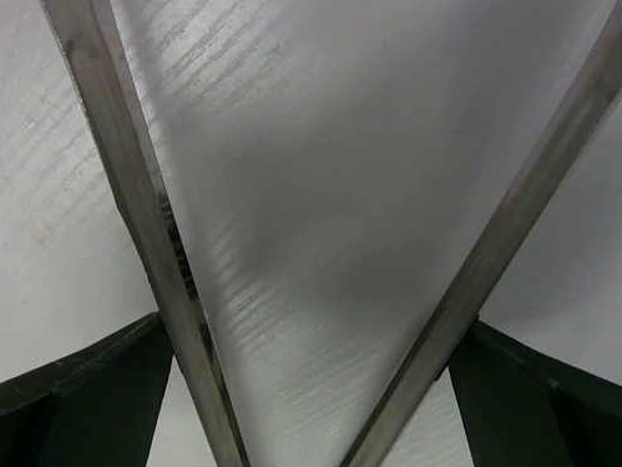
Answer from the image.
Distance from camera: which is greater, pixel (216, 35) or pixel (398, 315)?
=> pixel (398, 315)
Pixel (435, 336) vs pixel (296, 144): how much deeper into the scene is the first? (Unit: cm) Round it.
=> 2
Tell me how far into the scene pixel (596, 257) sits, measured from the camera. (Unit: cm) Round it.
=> 14
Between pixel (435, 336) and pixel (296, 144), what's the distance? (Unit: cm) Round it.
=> 7
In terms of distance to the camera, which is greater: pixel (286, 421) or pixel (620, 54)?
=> pixel (286, 421)
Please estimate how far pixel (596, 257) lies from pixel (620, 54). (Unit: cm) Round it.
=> 5
